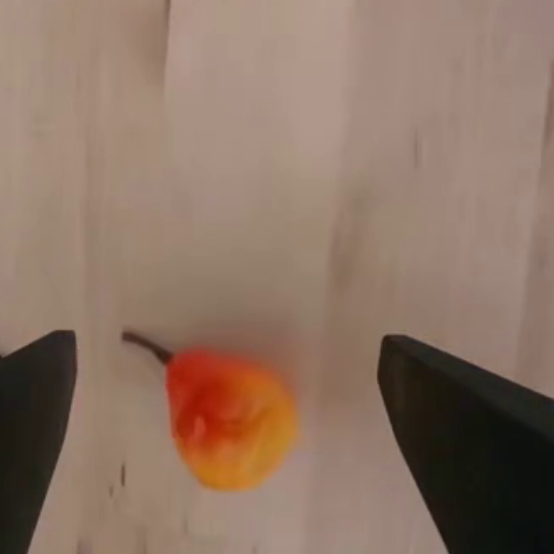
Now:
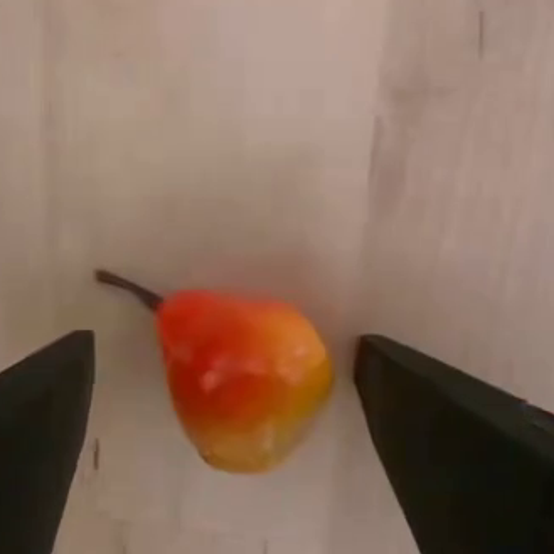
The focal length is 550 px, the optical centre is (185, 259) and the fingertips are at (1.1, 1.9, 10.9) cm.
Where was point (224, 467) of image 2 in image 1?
[213, 486]
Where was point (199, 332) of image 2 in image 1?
[198, 380]
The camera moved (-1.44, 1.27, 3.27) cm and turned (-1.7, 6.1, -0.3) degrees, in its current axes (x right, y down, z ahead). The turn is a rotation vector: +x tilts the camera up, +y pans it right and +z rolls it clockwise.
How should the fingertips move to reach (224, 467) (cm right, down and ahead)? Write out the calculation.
In image 1: (213, 486)
Lens distortion: small
Without the rotation = (213, 486) rotated by (1.7, -6.1, 0.3) degrees = (153, 467)
Shift in x = 153 - 224 = -71 px
Pixels from centre = 153 - 185 = -32 px
Depth = (focal length · move right - pixels from centre · move ahead) / shift = (550 · (-1.44) - (-32) · 3.27) / (-71) = (-792 - (-104.64)) / (-71) = -687.36 / (-71) = 9.7 cm
Right of the camera = (x - centre x) · depth / focal length = (224 - 185) · 9.7 / 550 = 0.7 cm
Down from the camera = (y - centre y) · depth / focal length = (467 - 259) · 9.7 / 550 = 3.7 cm
From the fingertips = (right, down, depth) - fingertips = (0.7, 3.7, 9.7) - (1.1, 1.9, 10.9) = (-0.4, 1.8, -1.2) cm
Between the fingers? maybe
